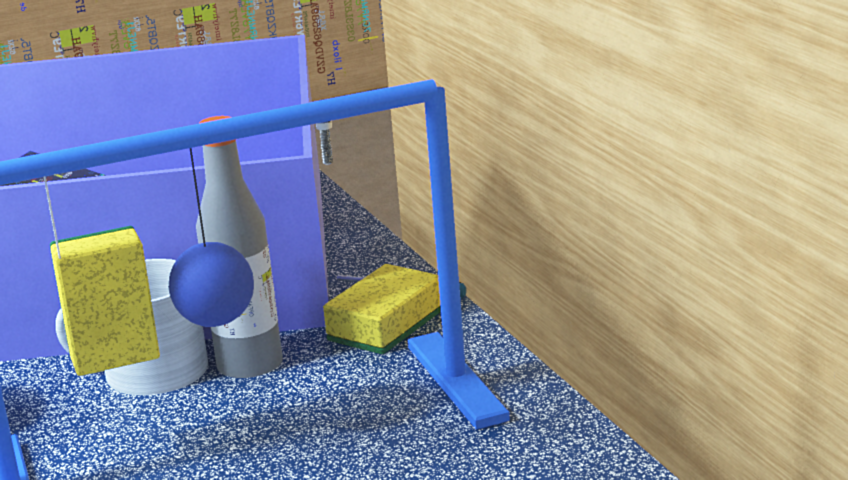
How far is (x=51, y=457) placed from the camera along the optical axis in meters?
1.271

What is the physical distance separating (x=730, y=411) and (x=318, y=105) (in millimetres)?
640

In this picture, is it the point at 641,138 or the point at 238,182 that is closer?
the point at 238,182

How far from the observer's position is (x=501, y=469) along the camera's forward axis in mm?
1202

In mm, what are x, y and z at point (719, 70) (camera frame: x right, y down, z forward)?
(282, -162, 1471)

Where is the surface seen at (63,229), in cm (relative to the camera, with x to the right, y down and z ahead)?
(-32.5, -0.9, 139.0)

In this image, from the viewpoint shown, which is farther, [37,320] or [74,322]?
[37,320]

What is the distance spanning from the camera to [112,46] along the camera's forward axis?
442.6 centimetres

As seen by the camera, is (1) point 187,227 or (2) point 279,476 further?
(1) point 187,227

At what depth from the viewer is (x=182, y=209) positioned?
4.567 feet

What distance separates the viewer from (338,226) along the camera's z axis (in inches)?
65.70

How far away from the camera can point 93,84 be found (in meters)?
1.743

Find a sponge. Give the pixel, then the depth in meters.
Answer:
[105, 300], 1.186 meters

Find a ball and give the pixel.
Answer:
(211,284)

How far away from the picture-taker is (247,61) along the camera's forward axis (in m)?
1.748

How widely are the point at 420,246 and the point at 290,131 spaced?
1.944 ft

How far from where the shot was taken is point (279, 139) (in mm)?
1788

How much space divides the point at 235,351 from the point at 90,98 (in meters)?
0.512

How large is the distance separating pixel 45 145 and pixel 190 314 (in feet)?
2.119
